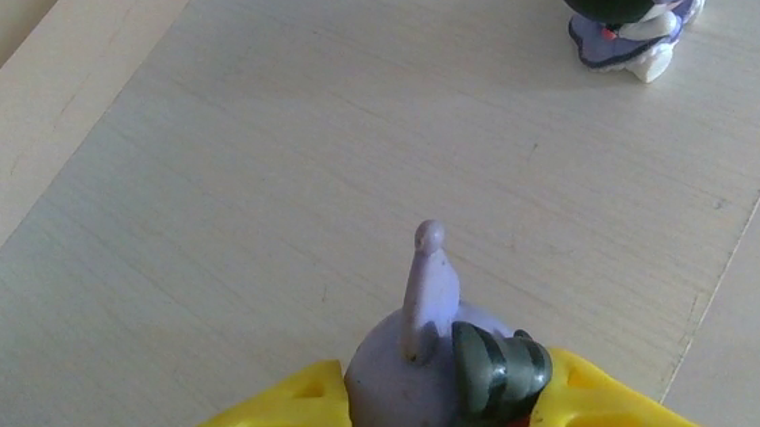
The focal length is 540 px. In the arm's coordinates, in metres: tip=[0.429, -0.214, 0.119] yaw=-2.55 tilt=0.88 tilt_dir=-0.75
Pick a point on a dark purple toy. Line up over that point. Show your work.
Dark purple toy: pixel (419, 368)
Going straight down, the gripper lands at: (440, 394)
Gap right in the picture ≈ 0.003 m
Gap up in the picture ≈ 0.003 m
Picture right, in the arm's axes = (cos(yaw), sin(yaw)) = (cos(-2.55), sin(-2.55)) = (-0.830, -0.558)
Picture up, in the arm's axes = (-sin(yaw), cos(yaw)) = (0.558, -0.830)
Move = gap right · picture right + gap up · picture up = 0.003 · (-0.830, -0.558) + 0.003 · (0.558, -0.830) = (-0.001, -0.004) m
Goal = tip + move = (0.429, -0.214) + (-0.001, -0.004) = (0.428, -0.218) m
Length of the move = √((-0.001)² + (-0.004)²) = 0.004 m
Lined up before moving (within 0.02 m)? 0.004 < 0.02, so yes
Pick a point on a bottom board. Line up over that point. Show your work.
Bottom board: pixel (336, 114)
Going straight down, the gripper lands at: (440, 394)
Gap right in the picture ≈ -0.040 m
Gap up in the picture ≈ 0.082 m
Picture right, in the arm's axes = (cos(yaw), sin(yaw)) = (cos(-2.55), sin(-2.55)) = (-0.830, -0.558)
Picture up, in the arm's axes = (-sin(yaw), cos(yaw)) = (0.558, -0.830)
Move = gap right · picture right + gap up · picture up = -0.040 · (-0.830, -0.558) + 0.082 · (0.558, -0.830) = (0.079, -0.046) m
Goal = tip + move = (0.429, -0.214) + (0.079, -0.046) = (0.508, -0.260) m
Length of the move = √(0.079² + (-0.046)²) = 0.091 m
Lined up before moving (within 0.02 m)? 0.091 ≥ 0.02, so no
